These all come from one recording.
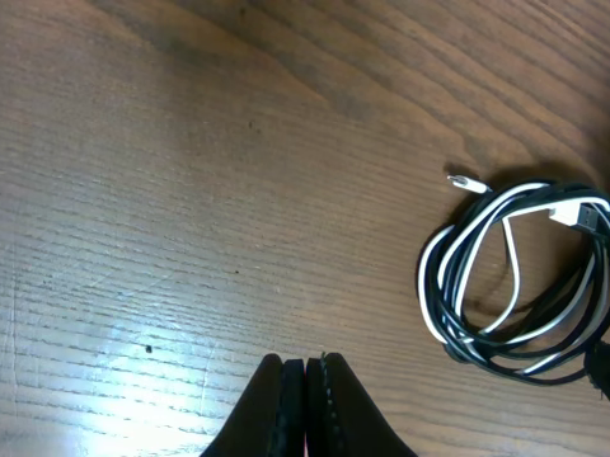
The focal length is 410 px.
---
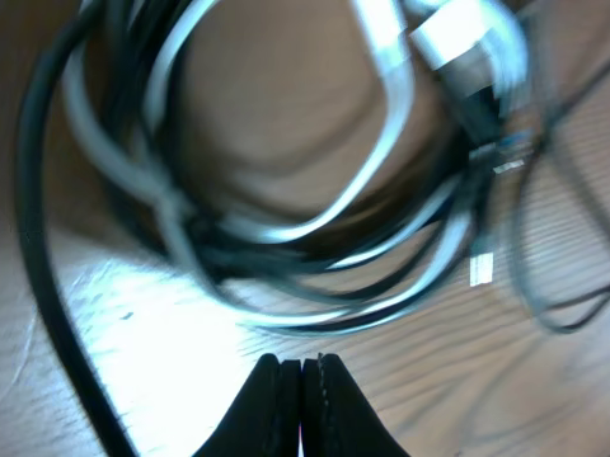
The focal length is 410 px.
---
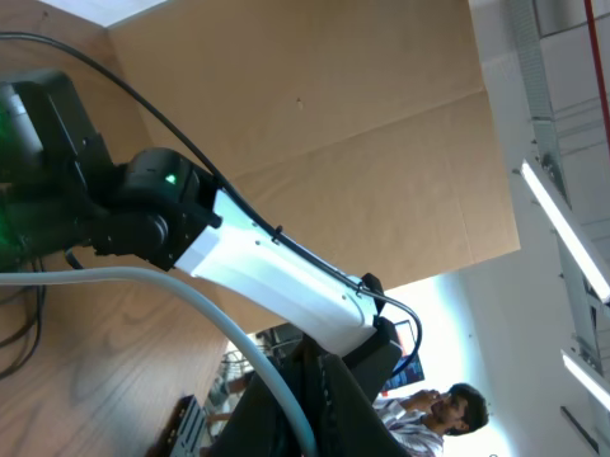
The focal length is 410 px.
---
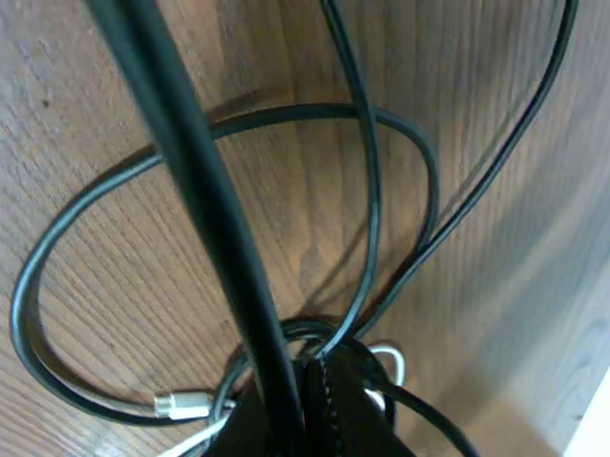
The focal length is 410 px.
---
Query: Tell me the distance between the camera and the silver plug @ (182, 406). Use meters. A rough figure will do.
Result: 0.19 m
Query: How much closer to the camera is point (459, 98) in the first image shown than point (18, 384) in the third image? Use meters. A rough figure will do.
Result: 0.22 m
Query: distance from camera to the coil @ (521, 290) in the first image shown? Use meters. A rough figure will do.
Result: 0.26 m
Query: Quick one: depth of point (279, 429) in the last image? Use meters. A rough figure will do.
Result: 0.06 m
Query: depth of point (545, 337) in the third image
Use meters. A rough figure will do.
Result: 3.75 m
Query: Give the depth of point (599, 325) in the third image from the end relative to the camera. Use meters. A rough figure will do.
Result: 0.27 m
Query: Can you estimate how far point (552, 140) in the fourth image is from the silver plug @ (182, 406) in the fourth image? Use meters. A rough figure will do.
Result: 0.23 m
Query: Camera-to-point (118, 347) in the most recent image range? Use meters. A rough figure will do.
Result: 0.16 m
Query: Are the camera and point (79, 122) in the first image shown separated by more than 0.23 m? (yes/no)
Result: no
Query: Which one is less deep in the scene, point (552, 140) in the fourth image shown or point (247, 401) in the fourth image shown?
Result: point (247, 401) in the fourth image shown
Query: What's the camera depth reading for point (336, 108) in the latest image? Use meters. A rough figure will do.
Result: 0.14 m
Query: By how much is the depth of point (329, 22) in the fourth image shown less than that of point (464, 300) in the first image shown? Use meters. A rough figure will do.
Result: 0.12 m
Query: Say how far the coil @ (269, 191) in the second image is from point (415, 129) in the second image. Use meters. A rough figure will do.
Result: 0.06 m
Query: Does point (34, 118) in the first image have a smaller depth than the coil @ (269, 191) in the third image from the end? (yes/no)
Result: no
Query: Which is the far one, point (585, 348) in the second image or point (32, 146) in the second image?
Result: point (585, 348) in the second image
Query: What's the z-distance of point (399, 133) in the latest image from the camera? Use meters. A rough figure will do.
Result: 0.16 m
